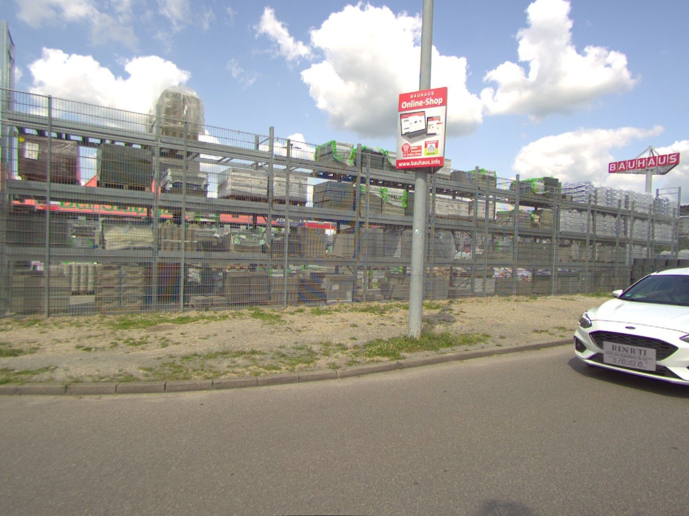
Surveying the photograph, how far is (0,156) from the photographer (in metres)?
7.84

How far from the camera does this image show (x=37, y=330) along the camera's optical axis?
21.9ft

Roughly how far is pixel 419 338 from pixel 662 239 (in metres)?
21.2

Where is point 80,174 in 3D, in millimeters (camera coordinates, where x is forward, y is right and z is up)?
(7998, -5133, 1551)

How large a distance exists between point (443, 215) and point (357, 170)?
427 centimetres

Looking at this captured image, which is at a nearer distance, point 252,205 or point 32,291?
point 32,291

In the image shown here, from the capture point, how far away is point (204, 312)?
347 inches

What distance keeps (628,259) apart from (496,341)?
16.5 m

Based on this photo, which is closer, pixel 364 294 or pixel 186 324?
pixel 186 324

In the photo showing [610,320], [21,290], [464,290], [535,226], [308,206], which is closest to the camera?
[610,320]

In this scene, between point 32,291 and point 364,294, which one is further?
point 364,294

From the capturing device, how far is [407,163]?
23.2 feet

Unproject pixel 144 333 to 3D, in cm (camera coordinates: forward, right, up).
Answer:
(684, -330, -121)

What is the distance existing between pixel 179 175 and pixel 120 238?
1.87 metres

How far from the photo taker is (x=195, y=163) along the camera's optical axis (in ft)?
30.5

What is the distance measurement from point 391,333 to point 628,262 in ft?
57.1

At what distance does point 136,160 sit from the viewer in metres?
9.08

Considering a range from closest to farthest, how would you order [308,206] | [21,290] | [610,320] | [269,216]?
[610,320], [21,290], [308,206], [269,216]

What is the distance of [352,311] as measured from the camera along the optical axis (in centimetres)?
1017

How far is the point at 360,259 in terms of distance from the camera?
39.5 feet

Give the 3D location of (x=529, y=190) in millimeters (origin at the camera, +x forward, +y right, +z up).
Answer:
(17131, 7278, 2571)

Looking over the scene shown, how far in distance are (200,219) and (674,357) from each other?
604 inches

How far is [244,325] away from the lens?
7.78m
